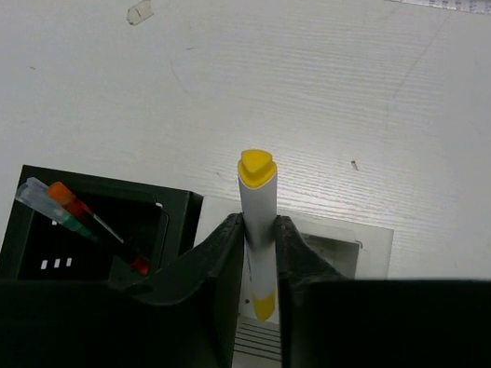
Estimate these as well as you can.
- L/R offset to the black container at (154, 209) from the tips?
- 6.5 centimetres to the left
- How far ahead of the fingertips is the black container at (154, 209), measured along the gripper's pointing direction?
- 4.2 centimetres
